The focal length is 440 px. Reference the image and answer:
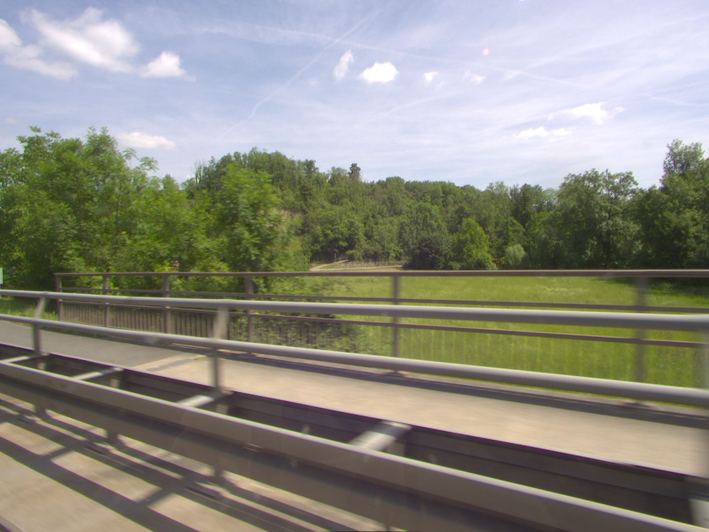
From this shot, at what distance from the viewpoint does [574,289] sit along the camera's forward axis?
56.3 metres

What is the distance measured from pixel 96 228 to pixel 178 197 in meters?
5.05

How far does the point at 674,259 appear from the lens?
2279 inches

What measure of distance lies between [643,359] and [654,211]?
5682 centimetres

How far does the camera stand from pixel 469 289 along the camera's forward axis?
5674 centimetres

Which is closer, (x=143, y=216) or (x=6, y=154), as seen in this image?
(x=143, y=216)

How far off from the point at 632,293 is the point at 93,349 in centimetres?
5790

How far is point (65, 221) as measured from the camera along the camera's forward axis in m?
16.2

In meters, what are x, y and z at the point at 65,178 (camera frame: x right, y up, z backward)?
(-8.92, 2.58, -13.84)

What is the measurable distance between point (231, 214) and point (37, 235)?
9.48 m

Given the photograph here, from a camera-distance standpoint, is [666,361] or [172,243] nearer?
[172,243]

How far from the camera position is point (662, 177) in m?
65.4

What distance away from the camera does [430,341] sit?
83.7ft

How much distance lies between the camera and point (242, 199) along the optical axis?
11255mm

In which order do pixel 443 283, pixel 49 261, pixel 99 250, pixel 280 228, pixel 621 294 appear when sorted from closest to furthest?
pixel 280 228
pixel 99 250
pixel 49 261
pixel 621 294
pixel 443 283

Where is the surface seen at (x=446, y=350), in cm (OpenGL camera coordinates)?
(493, -433, -2302)

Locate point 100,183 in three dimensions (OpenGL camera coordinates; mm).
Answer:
(-9076, 2841, -15988)

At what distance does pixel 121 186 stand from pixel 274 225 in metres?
5.64

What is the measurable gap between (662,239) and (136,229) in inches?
2643

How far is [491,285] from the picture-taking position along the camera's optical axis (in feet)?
206

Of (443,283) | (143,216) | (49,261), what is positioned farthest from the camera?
(443,283)

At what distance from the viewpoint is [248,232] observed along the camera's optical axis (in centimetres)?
1148

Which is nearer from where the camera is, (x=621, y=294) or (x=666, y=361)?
(x=666, y=361)
